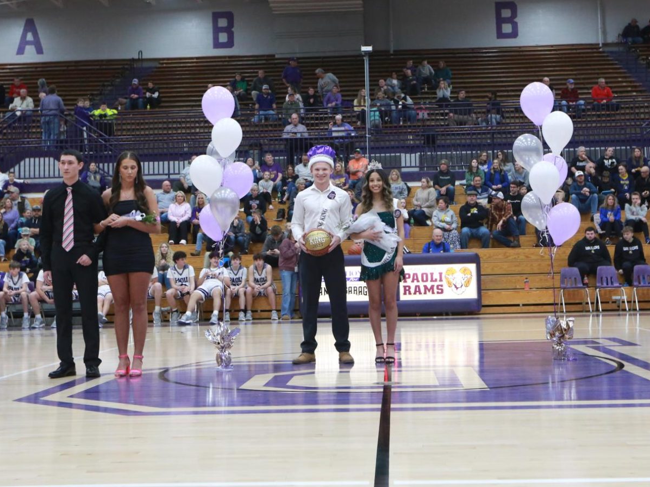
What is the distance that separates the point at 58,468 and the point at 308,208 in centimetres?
403

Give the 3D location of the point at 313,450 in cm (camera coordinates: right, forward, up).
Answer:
(-5, 354, -92)

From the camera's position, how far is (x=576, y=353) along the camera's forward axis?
735 cm

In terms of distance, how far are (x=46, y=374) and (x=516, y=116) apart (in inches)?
693

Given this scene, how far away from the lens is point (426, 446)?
3568 millimetres

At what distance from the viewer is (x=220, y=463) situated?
11.0 ft

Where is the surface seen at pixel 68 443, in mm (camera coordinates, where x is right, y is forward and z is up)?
(-1231, 3818, -959)

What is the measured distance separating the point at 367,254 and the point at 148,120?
54.4 feet

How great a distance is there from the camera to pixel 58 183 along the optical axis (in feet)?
65.0

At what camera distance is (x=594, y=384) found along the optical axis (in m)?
5.36

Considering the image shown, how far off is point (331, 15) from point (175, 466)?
26751 mm

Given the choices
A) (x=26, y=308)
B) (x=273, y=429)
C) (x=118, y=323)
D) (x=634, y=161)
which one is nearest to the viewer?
(x=273, y=429)

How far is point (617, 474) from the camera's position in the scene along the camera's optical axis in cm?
301

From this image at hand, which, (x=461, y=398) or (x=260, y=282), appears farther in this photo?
(x=260, y=282)

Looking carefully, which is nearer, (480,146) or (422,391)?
(422,391)

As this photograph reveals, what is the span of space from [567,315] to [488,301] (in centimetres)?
161

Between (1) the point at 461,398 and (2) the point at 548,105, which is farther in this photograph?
(2) the point at 548,105

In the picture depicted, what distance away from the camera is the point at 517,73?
26.8 m

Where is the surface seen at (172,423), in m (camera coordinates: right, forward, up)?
(-0.82, 4.29, -0.97)

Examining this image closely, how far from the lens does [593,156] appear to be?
20.1m

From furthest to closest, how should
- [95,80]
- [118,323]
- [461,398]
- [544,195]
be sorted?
[95,80], [544,195], [118,323], [461,398]

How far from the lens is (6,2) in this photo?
27.9 m

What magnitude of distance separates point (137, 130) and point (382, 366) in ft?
56.3
